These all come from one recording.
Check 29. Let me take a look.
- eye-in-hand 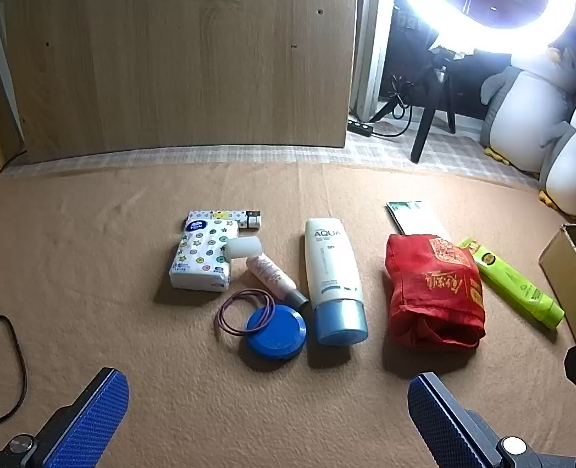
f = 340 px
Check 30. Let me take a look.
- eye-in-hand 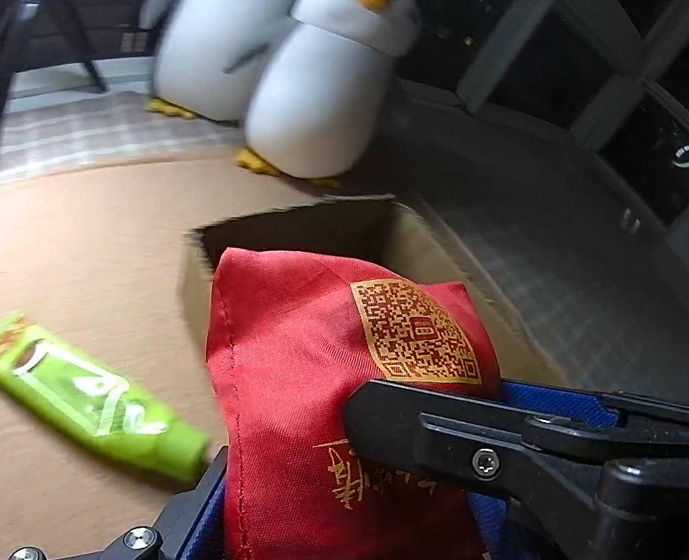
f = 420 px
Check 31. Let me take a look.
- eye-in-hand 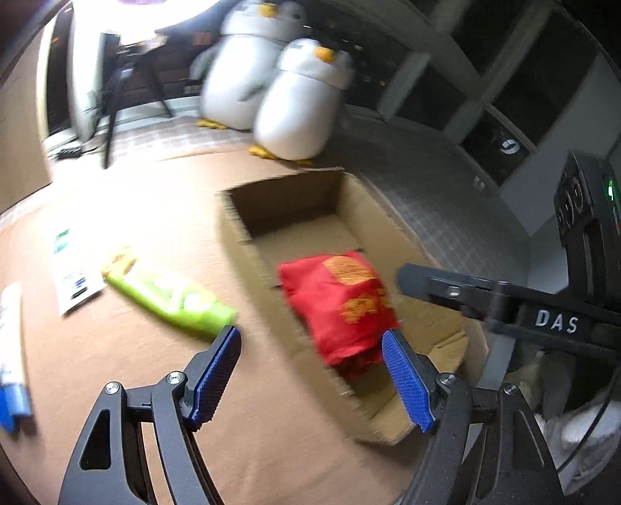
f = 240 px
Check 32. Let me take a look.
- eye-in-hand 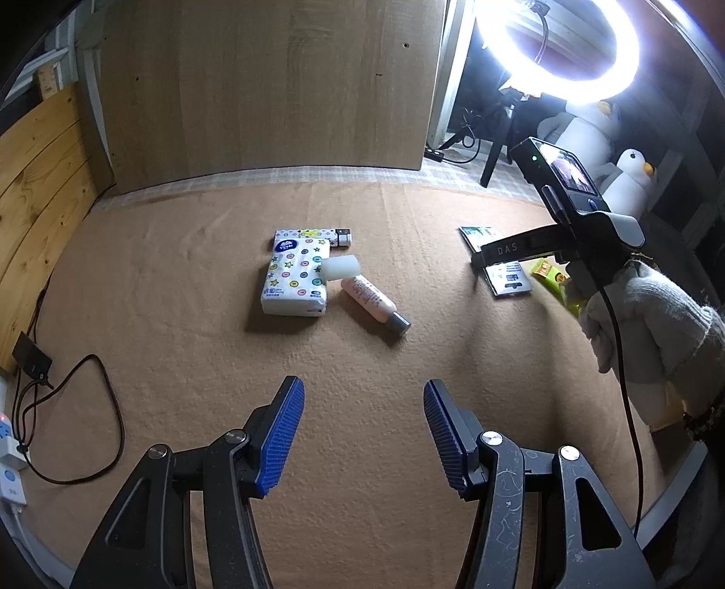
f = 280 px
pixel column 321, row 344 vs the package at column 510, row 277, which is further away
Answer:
The package at column 510, row 277.
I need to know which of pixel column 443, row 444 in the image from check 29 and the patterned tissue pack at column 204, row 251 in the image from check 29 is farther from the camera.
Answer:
The patterned tissue pack at column 204, row 251 in the image from check 29.
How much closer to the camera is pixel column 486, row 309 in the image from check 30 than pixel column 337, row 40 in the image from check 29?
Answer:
13.5 cm.
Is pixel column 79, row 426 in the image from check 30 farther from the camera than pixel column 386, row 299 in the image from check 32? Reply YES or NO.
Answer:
NO.
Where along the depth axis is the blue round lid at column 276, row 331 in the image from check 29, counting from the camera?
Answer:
About 26.7 cm.
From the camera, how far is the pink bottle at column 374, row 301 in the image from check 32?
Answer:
About 23.5 cm.
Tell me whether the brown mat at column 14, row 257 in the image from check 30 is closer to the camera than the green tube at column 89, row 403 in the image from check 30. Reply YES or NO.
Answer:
NO.
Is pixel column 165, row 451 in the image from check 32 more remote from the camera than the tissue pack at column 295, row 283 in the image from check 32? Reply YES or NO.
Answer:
NO.
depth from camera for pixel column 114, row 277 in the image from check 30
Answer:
About 25.4 cm.
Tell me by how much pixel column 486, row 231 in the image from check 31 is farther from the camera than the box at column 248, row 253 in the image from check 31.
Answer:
About 40.0 cm.
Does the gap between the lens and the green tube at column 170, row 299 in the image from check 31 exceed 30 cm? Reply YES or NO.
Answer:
NO.
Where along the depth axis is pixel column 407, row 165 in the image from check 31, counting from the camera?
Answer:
About 56.4 cm.
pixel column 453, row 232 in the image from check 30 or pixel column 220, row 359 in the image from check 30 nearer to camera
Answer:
Pixel column 220, row 359 in the image from check 30.
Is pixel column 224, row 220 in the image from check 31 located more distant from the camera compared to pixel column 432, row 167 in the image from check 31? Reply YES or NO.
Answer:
NO.
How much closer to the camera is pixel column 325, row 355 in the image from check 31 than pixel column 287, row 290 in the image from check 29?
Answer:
11.5 cm.
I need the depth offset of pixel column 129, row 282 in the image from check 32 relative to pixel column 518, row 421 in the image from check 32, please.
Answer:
About 3.6 cm.
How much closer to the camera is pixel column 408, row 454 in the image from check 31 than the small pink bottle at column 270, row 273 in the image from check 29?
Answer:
12.3 cm.
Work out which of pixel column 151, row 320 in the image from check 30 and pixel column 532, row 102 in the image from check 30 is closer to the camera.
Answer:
Pixel column 151, row 320 in the image from check 30.
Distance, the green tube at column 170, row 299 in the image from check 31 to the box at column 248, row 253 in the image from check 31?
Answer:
About 8.4 cm.
